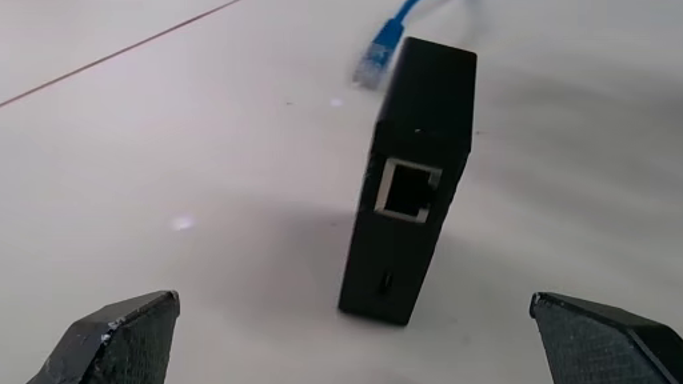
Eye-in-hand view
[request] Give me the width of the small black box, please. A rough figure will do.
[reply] 2 cm
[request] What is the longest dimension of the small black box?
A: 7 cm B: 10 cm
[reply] A
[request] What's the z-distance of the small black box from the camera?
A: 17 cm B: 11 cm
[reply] B
